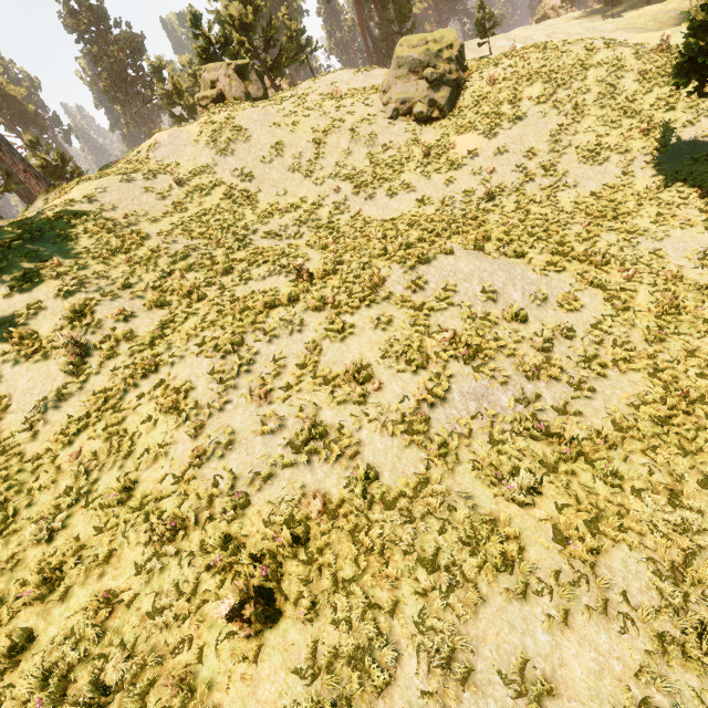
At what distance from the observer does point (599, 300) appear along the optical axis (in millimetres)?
10680

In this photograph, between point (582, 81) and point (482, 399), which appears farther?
point (582, 81)

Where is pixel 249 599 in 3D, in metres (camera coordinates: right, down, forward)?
(-1.46, 3.41, 4.93)

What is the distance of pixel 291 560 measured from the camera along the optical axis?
5711mm

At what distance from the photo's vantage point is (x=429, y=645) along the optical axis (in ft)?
15.2

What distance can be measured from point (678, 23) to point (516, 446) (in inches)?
1945

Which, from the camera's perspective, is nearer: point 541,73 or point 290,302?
point 290,302

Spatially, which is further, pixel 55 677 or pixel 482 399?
pixel 482 399

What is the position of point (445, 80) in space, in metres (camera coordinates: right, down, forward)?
(4.73, -14.19, 18.34)

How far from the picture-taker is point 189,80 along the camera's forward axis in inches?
2005

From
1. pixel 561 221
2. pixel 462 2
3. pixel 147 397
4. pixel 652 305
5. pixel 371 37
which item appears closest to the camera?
pixel 147 397

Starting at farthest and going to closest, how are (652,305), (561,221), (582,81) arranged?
(582,81), (561,221), (652,305)

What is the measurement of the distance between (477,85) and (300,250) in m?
14.9

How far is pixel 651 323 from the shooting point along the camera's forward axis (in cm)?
995

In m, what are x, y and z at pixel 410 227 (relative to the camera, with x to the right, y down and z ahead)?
(2.31, -5.14, 14.35)

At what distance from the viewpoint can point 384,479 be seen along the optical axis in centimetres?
674

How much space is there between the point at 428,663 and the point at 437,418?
13.6ft

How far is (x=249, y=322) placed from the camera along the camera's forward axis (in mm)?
10180

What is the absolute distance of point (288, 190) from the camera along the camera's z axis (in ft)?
56.9

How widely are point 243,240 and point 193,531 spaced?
11489mm

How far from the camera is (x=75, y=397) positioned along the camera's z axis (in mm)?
9055

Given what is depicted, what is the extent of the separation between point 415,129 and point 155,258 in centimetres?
1461

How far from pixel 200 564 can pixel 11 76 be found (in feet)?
376
